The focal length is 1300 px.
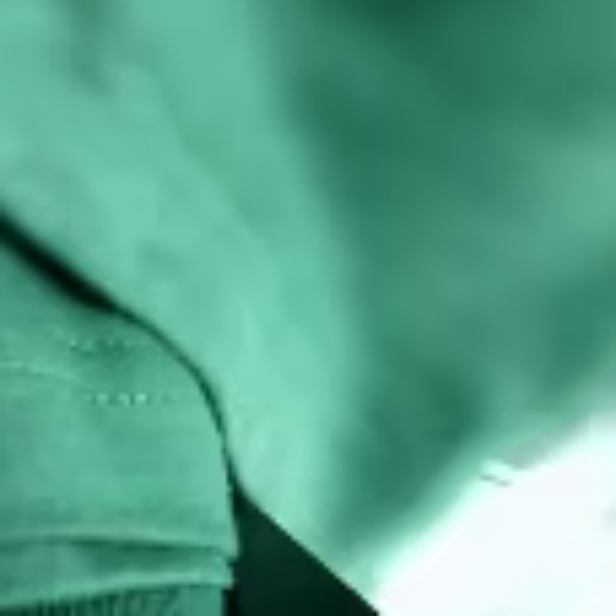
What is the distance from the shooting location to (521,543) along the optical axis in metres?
0.478

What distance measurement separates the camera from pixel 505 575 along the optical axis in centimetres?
48.0

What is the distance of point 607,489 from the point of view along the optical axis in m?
0.511

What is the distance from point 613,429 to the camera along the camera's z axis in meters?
0.488

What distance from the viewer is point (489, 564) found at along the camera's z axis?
466mm

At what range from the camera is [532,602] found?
502mm
